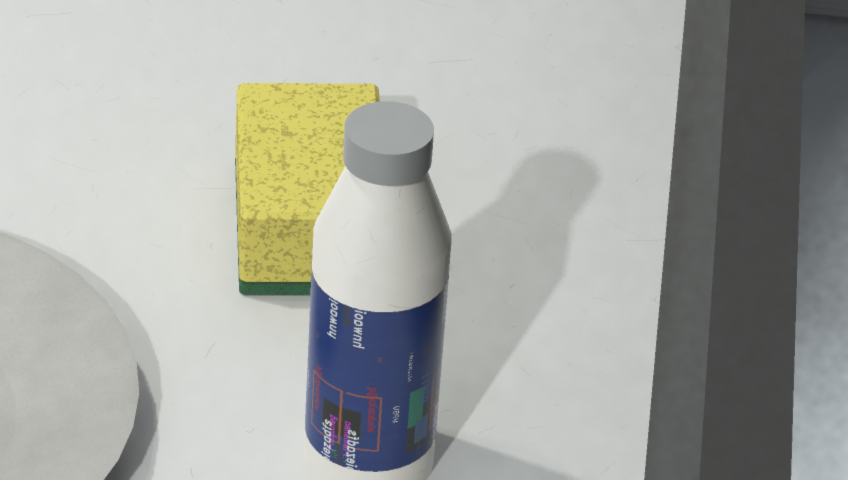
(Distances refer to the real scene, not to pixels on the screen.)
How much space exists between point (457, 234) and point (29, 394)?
0.643 ft

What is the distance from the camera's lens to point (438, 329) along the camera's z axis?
1.01 metres

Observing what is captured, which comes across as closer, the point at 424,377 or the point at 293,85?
the point at 424,377

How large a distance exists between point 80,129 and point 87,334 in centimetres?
15.0

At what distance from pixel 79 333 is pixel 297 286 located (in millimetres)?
92

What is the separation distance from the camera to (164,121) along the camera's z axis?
1216 millimetres

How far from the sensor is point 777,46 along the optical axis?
30.18 inches

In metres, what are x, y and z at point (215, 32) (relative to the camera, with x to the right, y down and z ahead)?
(-0.091, -0.091, 1.269)

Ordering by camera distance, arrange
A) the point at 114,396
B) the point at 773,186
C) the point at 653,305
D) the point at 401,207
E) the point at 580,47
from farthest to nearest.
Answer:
the point at 580,47
the point at 653,305
the point at 114,396
the point at 401,207
the point at 773,186

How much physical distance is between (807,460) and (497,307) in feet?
3.35

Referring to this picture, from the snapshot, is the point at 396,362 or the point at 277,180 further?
the point at 277,180

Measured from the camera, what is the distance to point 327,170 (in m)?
1.13

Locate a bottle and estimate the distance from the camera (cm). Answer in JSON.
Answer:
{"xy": [378, 304], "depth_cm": 98.6}

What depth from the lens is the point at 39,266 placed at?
111.0 centimetres

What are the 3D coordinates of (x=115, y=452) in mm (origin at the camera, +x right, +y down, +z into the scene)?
(-109, 75, 1029)

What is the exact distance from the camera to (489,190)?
119.2cm

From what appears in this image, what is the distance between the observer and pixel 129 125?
121.2 cm

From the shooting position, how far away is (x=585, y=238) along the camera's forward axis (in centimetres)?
117.0
